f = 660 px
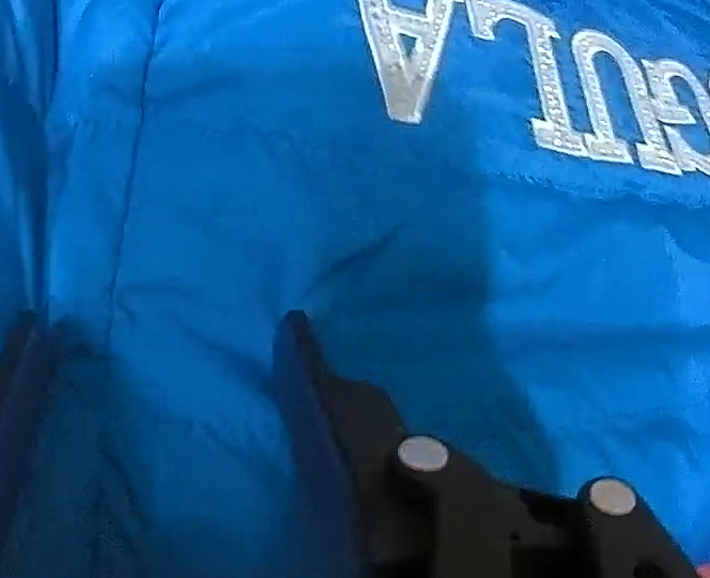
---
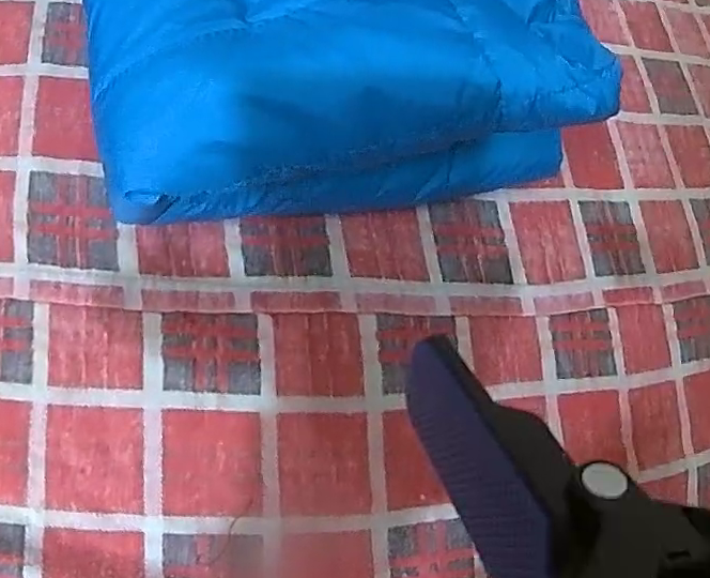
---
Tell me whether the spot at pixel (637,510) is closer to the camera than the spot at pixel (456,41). Yes
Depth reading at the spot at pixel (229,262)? 28.2 cm
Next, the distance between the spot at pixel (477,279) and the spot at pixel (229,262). 11.9 cm
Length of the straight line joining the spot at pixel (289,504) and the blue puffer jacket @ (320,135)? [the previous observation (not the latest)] 7.8 cm
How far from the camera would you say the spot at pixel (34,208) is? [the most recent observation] 26.1 cm
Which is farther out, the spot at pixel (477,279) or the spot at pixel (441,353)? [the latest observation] The spot at pixel (477,279)
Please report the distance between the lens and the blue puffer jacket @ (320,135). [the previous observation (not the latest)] 14.3 cm
